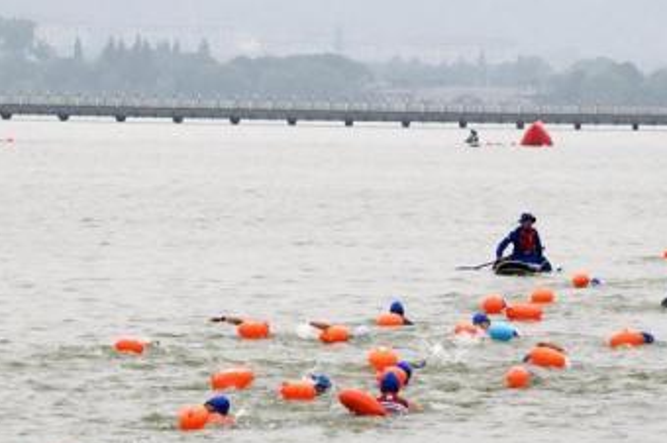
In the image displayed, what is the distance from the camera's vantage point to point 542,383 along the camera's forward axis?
85.9 feet

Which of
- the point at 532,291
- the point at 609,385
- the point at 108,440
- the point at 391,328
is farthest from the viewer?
the point at 532,291

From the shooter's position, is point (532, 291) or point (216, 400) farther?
point (532, 291)

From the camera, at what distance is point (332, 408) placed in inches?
944

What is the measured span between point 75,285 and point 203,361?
1221cm

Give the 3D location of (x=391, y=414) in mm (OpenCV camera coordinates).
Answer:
(626, 2091, 23494)

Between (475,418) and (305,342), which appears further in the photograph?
(305,342)

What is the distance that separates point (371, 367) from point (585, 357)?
303 cm

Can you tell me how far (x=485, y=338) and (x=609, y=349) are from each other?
2038mm

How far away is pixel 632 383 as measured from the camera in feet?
86.0

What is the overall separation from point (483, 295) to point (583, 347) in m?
8.48

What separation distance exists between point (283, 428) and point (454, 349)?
673 centimetres

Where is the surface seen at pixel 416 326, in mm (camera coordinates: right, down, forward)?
(1241, 1563, 32347)

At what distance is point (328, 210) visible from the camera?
68466mm

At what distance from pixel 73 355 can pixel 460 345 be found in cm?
523

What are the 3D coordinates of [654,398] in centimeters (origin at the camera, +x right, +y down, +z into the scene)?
(370, 205, 2511)

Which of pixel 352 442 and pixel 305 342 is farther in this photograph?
pixel 305 342

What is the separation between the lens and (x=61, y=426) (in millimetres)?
22695

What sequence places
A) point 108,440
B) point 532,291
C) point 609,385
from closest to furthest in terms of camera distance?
point 108,440, point 609,385, point 532,291

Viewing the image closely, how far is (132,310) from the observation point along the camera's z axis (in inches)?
1376

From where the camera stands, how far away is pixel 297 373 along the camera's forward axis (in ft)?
87.9

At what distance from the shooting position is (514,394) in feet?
83.0

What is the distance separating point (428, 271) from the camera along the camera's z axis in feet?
143
